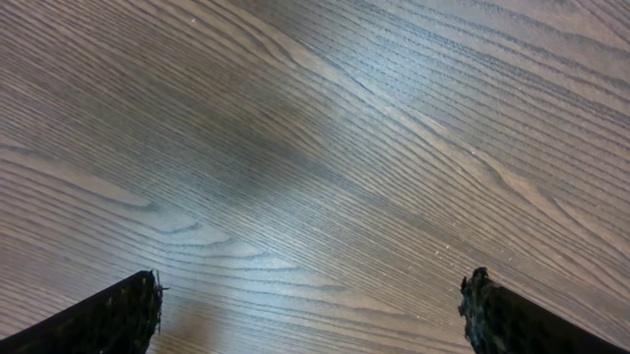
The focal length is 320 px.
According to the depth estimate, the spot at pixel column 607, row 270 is 0.309 m from the camera.
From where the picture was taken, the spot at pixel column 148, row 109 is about 0.232 m away.
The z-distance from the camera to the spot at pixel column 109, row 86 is 0.225 m.
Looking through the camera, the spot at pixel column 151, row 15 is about 0.212 m away.
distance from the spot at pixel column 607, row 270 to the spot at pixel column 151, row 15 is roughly 0.453 m
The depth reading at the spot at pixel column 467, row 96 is 0.244 m.
